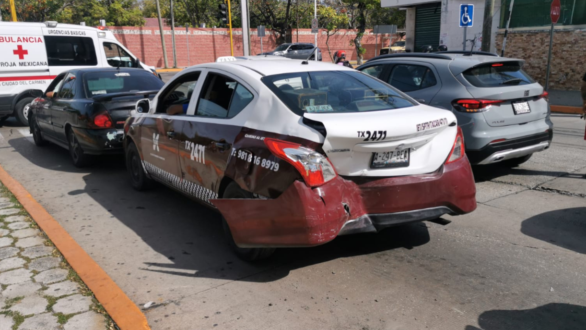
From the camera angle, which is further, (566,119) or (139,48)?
(139,48)

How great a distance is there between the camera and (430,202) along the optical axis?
4038 millimetres

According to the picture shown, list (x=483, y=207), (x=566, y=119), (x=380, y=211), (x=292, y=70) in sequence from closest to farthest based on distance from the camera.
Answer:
(x=380, y=211), (x=292, y=70), (x=483, y=207), (x=566, y=119)

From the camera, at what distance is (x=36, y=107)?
959 cm

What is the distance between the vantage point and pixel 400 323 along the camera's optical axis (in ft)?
10.9

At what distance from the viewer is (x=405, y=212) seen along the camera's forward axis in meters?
3.95

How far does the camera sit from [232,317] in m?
3.45

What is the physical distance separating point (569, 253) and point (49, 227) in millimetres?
4932

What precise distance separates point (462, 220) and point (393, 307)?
211cm

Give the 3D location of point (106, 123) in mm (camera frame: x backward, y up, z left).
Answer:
(-7382, 599, 2714)

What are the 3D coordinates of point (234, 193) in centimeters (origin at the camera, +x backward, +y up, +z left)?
(-424, -24, 49)

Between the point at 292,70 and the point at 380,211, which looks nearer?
the point at 380,211

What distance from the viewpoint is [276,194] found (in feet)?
12.2

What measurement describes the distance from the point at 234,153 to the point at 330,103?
35.9 inches

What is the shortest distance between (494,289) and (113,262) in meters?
3.16

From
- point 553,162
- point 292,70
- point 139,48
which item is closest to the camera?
point 292,70

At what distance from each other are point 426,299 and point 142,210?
11.8 ft

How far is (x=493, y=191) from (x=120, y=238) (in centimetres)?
449

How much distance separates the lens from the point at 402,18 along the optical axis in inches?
1845

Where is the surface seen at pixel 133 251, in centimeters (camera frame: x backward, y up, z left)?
(-471, -80, 149)

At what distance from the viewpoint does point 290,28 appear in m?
44.6

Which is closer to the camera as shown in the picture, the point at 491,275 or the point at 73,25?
the point at 491,275

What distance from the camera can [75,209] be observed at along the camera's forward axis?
6.03 metres
